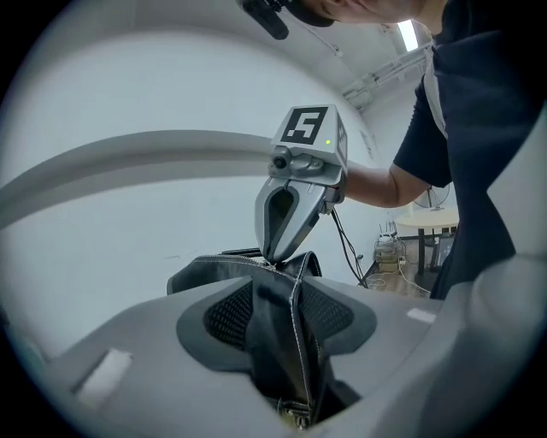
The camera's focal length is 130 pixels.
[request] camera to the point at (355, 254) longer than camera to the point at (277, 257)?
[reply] yep
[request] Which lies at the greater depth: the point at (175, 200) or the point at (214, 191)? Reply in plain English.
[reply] Looking at the point at (175, 200) and the point at (214, 191), the one further back is the point at (214, 191).
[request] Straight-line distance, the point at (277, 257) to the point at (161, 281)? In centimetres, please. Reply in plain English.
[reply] The distance separating the point at (277, 257) and the point at (161, 281) is roughly 58.4 cm.
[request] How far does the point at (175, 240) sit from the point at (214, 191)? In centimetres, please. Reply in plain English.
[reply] The vector from the point at (214, 191) to the point at (175, 240) has a length of 28.1 cm.
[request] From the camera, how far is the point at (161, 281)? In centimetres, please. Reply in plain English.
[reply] The image puts the point at (161, 281) at a depth of 39.7 cm.
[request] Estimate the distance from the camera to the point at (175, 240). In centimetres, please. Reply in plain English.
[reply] Along the camera's viewing axis, the point at (175, 240) is 45.7 cm out.
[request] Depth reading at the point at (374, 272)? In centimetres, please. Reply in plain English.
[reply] The point at (374, 272) sits 168.2 cm from the camera.
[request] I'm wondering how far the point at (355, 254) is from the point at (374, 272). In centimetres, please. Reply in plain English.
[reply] The segment joining the point at (374, 272) and the point at (355, 254) has a length of 83.9 cm.
